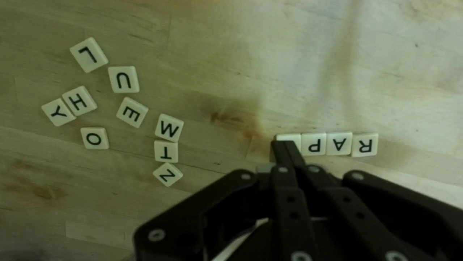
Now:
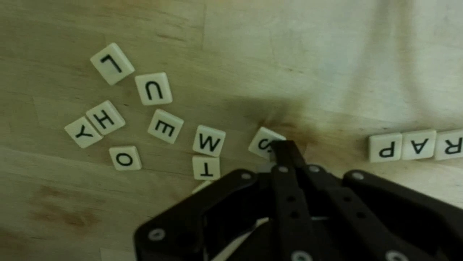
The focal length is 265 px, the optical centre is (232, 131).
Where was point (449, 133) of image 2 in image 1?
[361, 135]
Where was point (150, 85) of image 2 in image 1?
[121, 76]
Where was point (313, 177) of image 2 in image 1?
on the gripper
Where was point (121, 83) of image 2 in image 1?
[95, 72]
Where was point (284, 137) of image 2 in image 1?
[233, 129]
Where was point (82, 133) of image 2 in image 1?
[57, 113]
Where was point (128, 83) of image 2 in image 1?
[101, 73]
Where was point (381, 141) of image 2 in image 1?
[309, 138]
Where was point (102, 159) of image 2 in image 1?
[73, 138]
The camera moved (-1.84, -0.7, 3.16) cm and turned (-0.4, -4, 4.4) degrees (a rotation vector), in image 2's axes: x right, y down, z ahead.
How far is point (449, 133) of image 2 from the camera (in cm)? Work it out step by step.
In image 1: (361, 135)
Lens distortion: small
With the camera's turn undone = (361, 135) rotated by (0.4, 4, -4.4) degrees = (385, 122)
Parallax in x = 385 - 449 = -64 px
Pixels from centre = 385 - 232 = 153 px
Depth = (focal length * move right - pixels from centre * move ahead) / parallax = (265 * (-1.84) - 153 * 3.16) / (-64) = (-487.6 - 483.48) / (-64) = -971.08 / (-64) = 15.2 cm
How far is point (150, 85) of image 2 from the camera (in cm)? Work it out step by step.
In image 1: (121, 76)
Lens distortion: small
With the camera's turn undone = (121, 76) rotated by (0.4, 4, -4.4) degrees = (138, 83)
Parallax in x = 138 - 150 = -12 px
Pixels from centre = 138 - 232 = -94 px
Depth = (focal length * move right - pixels from centre * move ahead) / parallax = (265 * (-1.84) - (-94) * 3.16) / (-12) = (-487.6 - (-297.04)) / (-12) = -190.56 / (-12) = 15.9 cm
